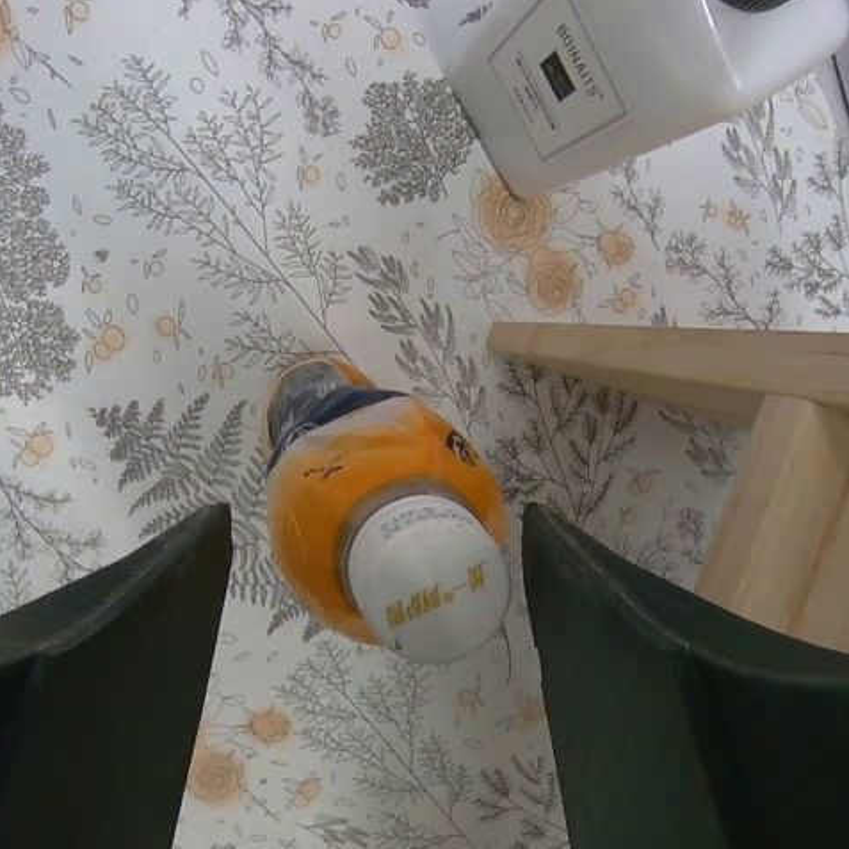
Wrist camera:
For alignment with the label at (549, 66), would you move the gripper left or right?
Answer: right
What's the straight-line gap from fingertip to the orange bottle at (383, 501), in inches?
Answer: around 0.2 in
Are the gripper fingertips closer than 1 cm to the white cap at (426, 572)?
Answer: nope
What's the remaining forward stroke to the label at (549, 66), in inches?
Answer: around 6.9 in
